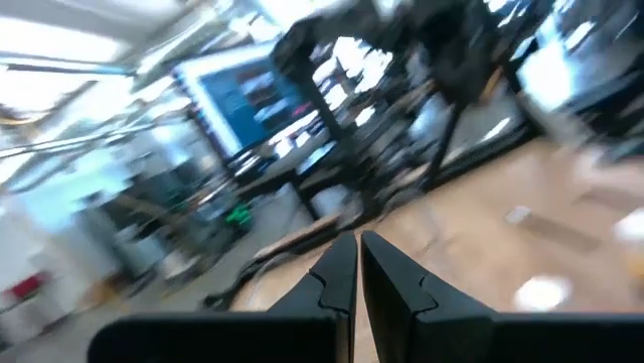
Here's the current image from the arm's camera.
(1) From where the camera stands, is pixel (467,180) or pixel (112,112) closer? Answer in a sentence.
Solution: Pixel (467,180) is closer to the camera.
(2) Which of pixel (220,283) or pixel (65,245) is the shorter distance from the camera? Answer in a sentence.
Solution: Pixel (220,283) is closer.
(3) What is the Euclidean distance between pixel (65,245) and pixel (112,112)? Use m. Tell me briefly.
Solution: Best guess: 1.88 m.
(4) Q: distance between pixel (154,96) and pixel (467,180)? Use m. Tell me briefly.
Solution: About 4.97 m apart.
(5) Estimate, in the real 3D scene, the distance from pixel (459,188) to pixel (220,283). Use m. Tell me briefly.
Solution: Around 3.38 m, point to point.
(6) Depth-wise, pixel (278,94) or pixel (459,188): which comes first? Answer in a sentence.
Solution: The nearer one is pixel (459,188).
